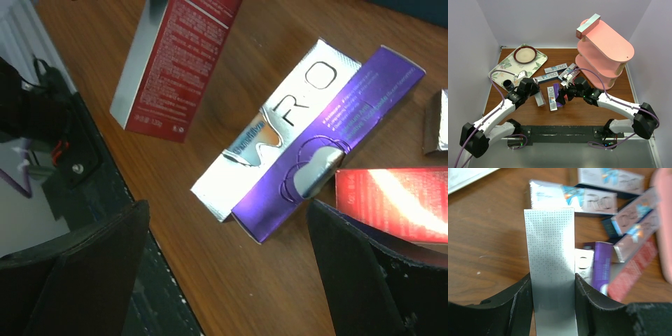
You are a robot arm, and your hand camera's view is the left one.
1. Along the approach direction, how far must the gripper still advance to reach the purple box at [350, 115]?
94 millimetres
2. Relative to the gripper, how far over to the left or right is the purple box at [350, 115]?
right: 98 millimetres
